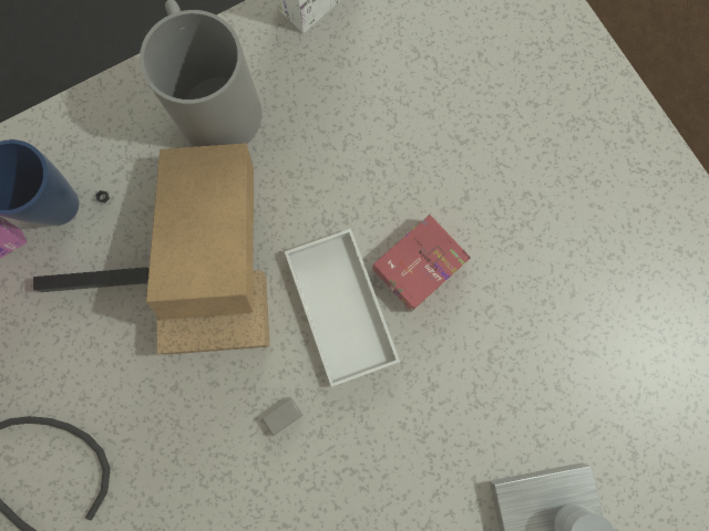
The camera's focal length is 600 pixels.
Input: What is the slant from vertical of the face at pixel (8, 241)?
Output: 12°
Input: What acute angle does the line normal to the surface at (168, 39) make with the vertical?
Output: 90°
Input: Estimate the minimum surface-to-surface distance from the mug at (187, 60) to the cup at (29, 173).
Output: 98 mm
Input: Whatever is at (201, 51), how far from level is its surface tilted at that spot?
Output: 90°
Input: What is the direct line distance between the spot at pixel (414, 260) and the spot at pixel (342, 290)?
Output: 68 mm
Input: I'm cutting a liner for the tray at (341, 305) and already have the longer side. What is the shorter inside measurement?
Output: 56 mm
